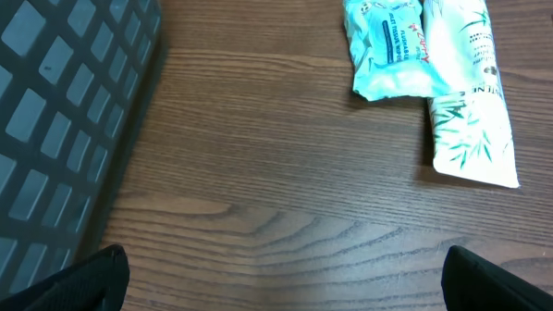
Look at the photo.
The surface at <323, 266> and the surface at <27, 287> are 18.3 centimeters apart.
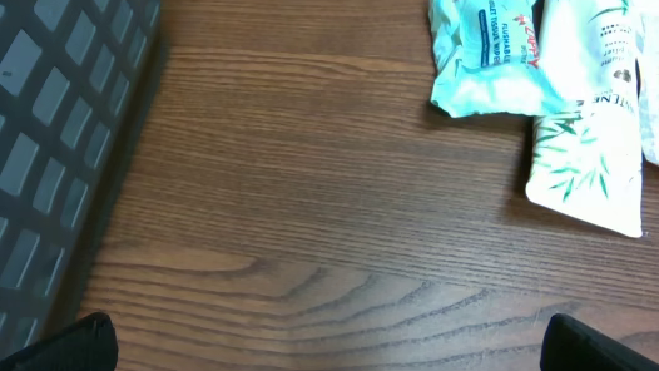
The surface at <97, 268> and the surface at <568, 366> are 26.3 centimeters apart.
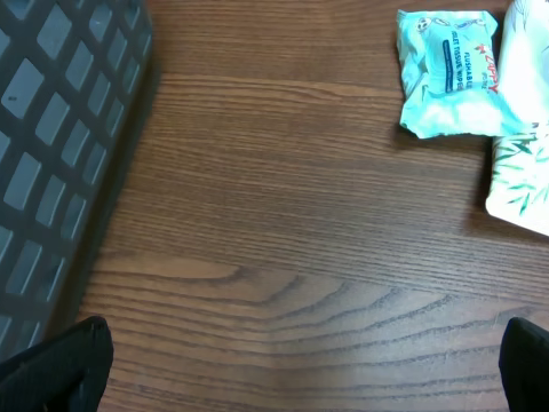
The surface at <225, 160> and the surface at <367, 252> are 12.7 centimeters apart.
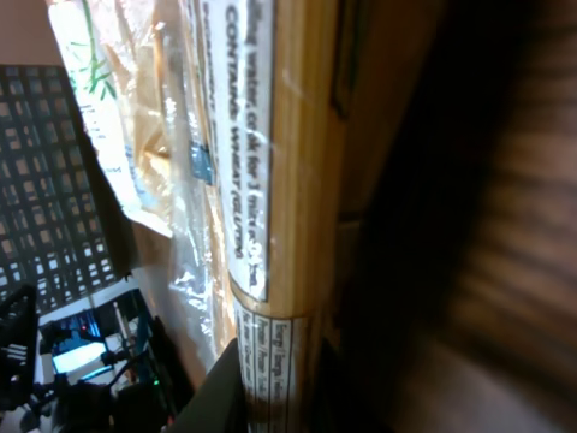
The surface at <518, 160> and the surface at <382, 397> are 8.3 centimeters apart.
